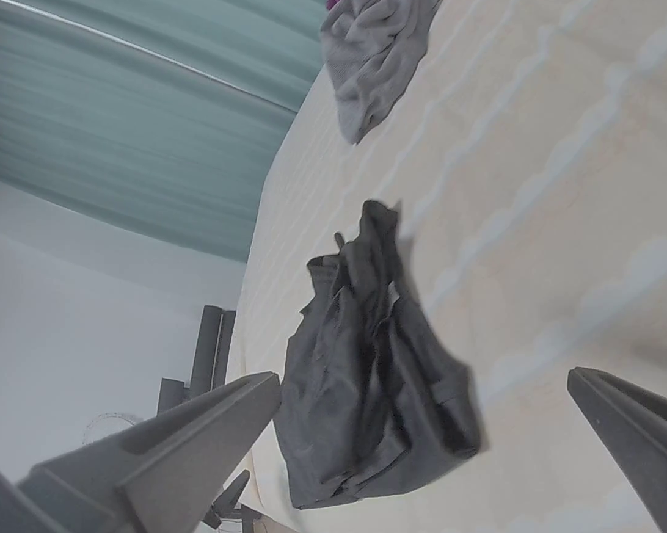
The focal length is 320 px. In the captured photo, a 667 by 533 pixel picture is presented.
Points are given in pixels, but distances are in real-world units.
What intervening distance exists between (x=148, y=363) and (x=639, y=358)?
2795 mm

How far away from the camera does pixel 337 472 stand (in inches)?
8.72

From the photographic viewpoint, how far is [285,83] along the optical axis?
1.53 metres

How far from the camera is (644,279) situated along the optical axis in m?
0.09

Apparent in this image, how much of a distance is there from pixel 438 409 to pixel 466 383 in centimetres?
2.3

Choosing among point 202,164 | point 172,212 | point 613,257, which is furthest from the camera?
point 172,212

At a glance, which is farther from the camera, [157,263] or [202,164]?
[157,263]

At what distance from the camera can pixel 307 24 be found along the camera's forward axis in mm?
1270

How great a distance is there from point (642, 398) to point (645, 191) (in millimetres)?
93

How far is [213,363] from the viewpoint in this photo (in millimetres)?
2458

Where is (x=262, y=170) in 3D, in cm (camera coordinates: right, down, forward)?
(-47.3, -60.5, 202.5)

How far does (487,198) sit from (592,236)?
8.0cm

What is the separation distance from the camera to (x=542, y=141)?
0.14 metres

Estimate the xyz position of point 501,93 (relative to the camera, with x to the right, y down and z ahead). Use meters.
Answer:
(0.115, -0.123, 0.181)

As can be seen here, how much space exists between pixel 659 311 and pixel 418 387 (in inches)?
5.46

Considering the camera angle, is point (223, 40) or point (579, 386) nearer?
point (579, 386)

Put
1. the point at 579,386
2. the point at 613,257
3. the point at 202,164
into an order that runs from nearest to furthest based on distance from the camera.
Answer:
the point at 579,386 → the point at 613,257 → the point at 202,164

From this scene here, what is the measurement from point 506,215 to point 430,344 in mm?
98

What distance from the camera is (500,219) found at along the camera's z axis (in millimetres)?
167

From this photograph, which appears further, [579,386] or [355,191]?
[355,191]

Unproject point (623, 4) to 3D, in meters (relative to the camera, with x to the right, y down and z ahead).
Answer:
(0.156, -0.147, 0.090)

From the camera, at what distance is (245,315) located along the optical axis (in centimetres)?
101.7

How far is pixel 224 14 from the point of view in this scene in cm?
123.8
